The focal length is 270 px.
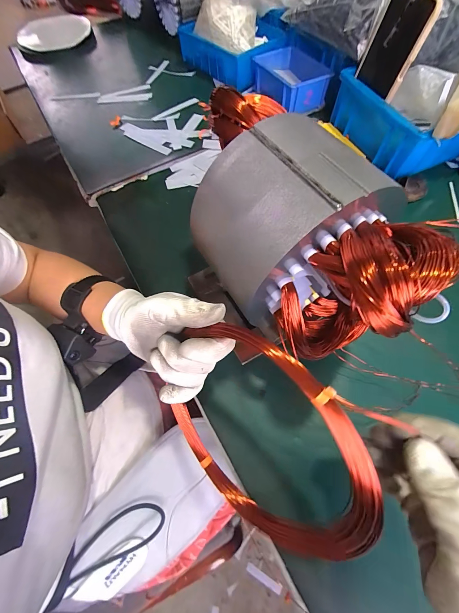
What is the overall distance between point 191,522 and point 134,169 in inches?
21.73

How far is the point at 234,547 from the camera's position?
51.0 centimetres

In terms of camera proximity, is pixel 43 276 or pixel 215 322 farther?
pixel 43 276

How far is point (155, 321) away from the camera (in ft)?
0.72

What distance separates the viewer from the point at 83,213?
1729mm

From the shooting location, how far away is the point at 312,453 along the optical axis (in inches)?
10.90

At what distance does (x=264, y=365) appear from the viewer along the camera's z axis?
317 mm

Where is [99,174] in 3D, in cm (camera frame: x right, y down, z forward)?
(-22.6, -23.0, 46.4)

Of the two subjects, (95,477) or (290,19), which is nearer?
(95,477)

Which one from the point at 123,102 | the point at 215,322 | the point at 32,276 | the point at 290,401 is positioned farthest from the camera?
the point at 123,102

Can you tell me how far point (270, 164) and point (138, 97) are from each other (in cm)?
59.6

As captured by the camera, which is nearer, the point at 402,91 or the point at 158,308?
the point at 158,308

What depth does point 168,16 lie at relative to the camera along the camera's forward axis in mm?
645

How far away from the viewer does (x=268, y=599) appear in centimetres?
79.0

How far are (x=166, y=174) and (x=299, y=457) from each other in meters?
0.47

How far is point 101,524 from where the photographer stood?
0.30 m

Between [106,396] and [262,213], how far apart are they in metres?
0.31

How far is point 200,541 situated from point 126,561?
0.11m

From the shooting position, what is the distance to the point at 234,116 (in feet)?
0.73

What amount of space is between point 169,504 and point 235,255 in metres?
0.32

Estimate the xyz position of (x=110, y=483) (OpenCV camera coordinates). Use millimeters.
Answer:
(-140, 208, 311)

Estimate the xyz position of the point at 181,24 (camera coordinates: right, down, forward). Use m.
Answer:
(-0.107, -0.636, 0.599)

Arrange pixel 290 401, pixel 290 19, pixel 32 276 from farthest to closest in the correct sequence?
1. pixel 290 19
2. pixel 32 276
3. pixel 290 401
